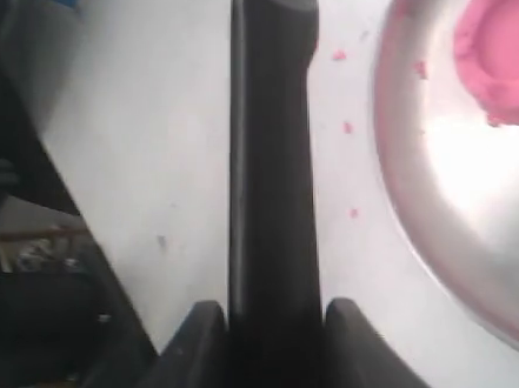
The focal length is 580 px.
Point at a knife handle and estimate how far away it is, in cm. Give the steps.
Pixel: (270, 200)
Edge pixels: (229, 248), (315, 245)
Apparent size = √((315 − 229)² + (248 − 245)²) = 86 px
True size ≈ 1.8 cm
Depth = focal length × true size ÷ apparent size = 580 × 1.8 ÷ 86 = 12.1 cm
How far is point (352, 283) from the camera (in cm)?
34.9
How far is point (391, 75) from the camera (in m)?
0.338
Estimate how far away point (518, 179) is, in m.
0.285
